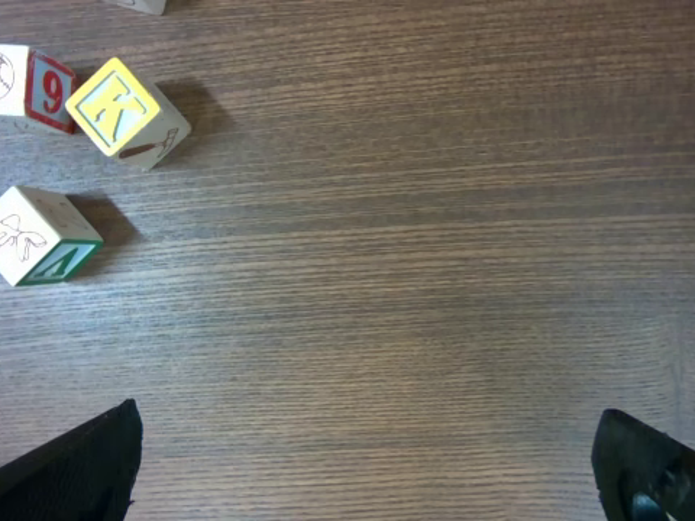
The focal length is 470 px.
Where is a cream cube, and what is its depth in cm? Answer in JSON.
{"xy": [13, 84], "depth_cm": 19.0}
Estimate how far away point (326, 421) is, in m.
0.213
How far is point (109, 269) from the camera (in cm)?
21.9
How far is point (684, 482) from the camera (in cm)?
6.9
